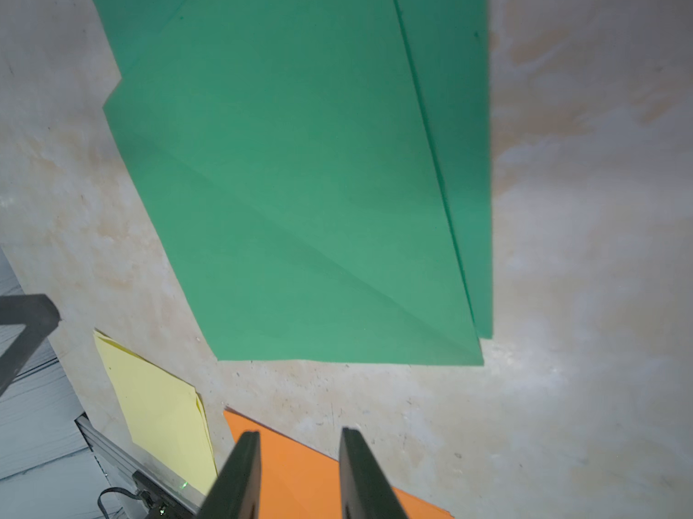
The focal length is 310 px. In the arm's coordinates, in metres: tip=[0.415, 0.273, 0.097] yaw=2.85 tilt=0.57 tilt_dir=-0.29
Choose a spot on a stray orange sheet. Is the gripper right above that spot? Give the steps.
Stray orange sheet: at (300, 475)
Where the gripper would land: (388, 305)
Error right in the picture ~ -0.054 m
Error up in the picture ~ -0.183 m
Picture right, in the arm's axes = (cos(yaw), sin(yaw)) = (cos(2.85), sin(2.85)) = (-0.958, 0.287)
Picture up, in the arm's axes = (-sin(yaw), cos(yaw)) = (-0.287, -0.958)
Move = error right * picture right + error up * picture up = -0.054 * (-0.958, 0.287) + (-0.183) * (-0.287, -0.958) = (0.104, 0.160) m
Goal = tip + move = (0.415, 0.273) + (0.104, 0.160) = (0.519, 0.433) m
Distance to move = sqrt(0.104**2 + 0.160**2) = 0.191 m
Lined up (within 0.02 m)? 0.191 >= 0.02, so no
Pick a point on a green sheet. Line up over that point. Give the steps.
Green sheet: at (264, 115)
Where the gripper would land: (388, 305)
Error right in the picture ~ -0.070 m
Error up in the picture ~ 0.079 m
Picture right, in the arm's axes = (cos(yaw), sin(yaw)) = (cos(2.85), sin(2.85)) = (-0.958, 0.287)
Picture up, in the arm's axes = (-sin(yaw), cos(yaw)) = (-0.287, -0.958)
Move = error right * picture right + error up * picture up = -0.070 * (-0.958, 0.287) + 0.079 * (-0.287, -0.958) = (0.044, -0.096) m
Goal = tip + move = (0.415, 0.273) + (0.044, -0.096) = (0.459, 0.177) m
Distance to move = sqrt(0.044**2 + (-0.096)**2) = 0.106 m
Lined up already (within 0.02 m)? 0.106 >= 0.02, so no
